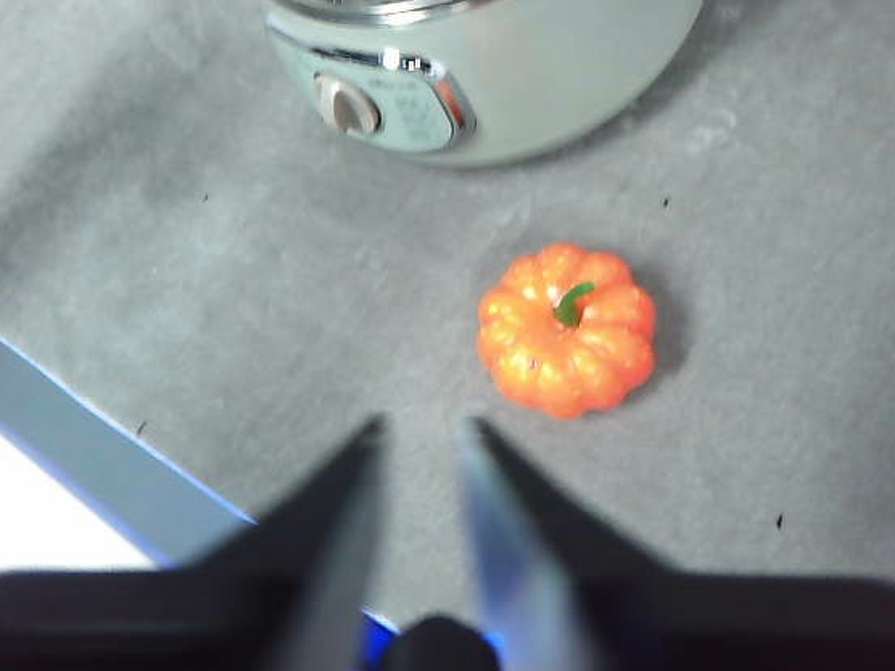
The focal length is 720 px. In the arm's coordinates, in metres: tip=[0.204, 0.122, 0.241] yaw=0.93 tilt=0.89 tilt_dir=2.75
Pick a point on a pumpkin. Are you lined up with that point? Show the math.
Pumpkin: at (567, 329)
Where the gripper would land if it went straight down: (566, 577)
Gap right in the image: about 0.014 m
Gap up in the image: about 0.099 m
Image right, in the arm's axes = (cos(yaw), sin(yaw)) = (cos(0.93), sin(0.93)) = (0.598, 0.802)
Image up, in the arm's axes = (-sin(yaw), cos(yaw)) = (-0.802, 0.598)
Move = gap right * image right + gap up * image up = 0.014 * (0.598, 0.802) + 0.099 * (-0.802, 0.598) = (-0.071, 0.070) m
Goal = tip + move = (0.204, 0.122) + (-0.071, 0.070) = (0.133, 0.192) m
Distance to move = sqrt((-0.071)^2 + 0.070^2) = 0.100 m
Lined up (within 0.02 m)? 0.100 >= 0.02, so no
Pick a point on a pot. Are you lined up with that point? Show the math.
Pot: at (543, 52)
Where the gripper would land if it went straight down: (566, 577)
Gap right in the image: about 0.018 m, ignoring height (the point only appears left of the landing spot because of the viewpoint)
Gap up in the image: about 0.213 m
Image right, in the arm's axes = (cos(yaw), sin(yaw)) = (cos(0.93), sin(0.93)) = (0.598, 0.802)
Image up, in the arm's axes = (-sin(yaw), cos(yaw)) = (-0.802, 0.598)
Move = gap right * image right + gap up * image up = 0.018 * (0.598, 0.802) + 0.213 * (-0.802, 0.598) = (-0.160, 0.142) m
Goal = tip + move = (0.204, 0.122) + (-0.160, 0.142) = (0.044, 0.264) m
Distance to move = sqrt((-0.160)^2 + 0.142^2) = 0.214 m
Lined up (within 0.02 m)? 0.214 >= 0.02, so no
